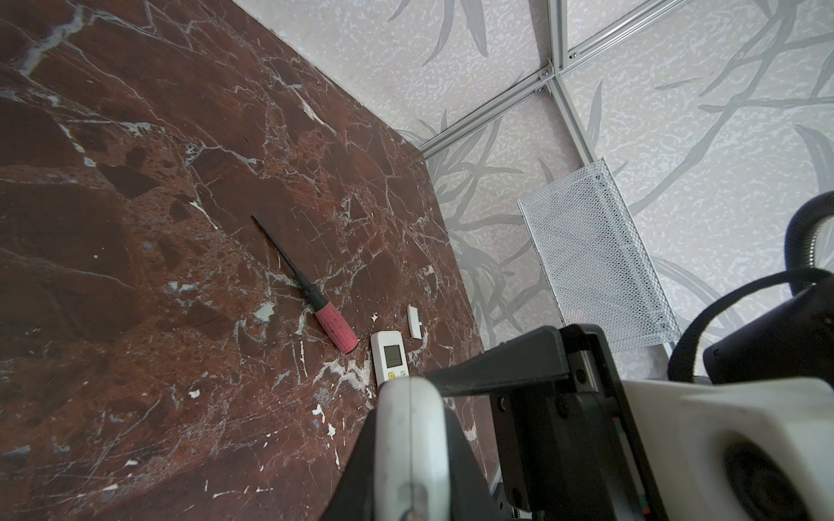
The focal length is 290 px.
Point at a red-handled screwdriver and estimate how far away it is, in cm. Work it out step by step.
Pixel: (328, 315)
Endpoints: (255, 217), (352, 349)
Size in pixels = √((352 - 255)² + (349 - 217)²) = 164 px
True size ≈ 15.9 cm
Depth = focal length · true size / size in pixels = 290 · 15.9 / 164 = 28.1 cm
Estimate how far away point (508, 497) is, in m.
0.15
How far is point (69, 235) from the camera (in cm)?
17.4
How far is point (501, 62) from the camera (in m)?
0.66
